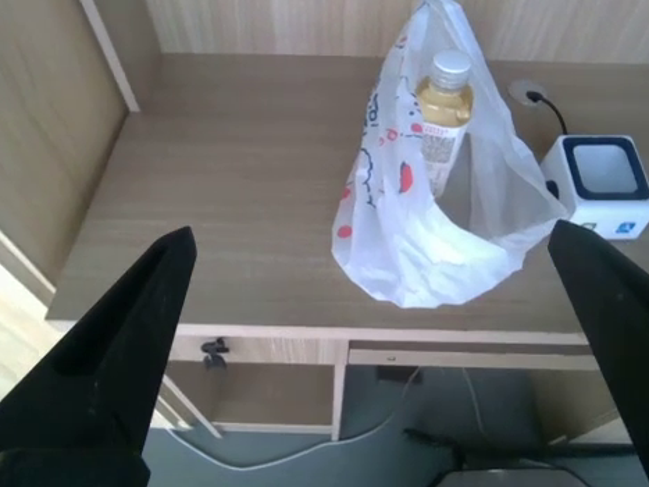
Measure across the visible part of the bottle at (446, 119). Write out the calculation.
Physical span ≈ 12.7 cm
Opposite edges: (441, 52), (451, 170)
Apparent span = √((451 − 441)² + (170 − 52)²) = 118 px
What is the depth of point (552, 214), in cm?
48.8
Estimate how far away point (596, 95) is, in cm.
69.7
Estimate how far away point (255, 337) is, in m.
0.536
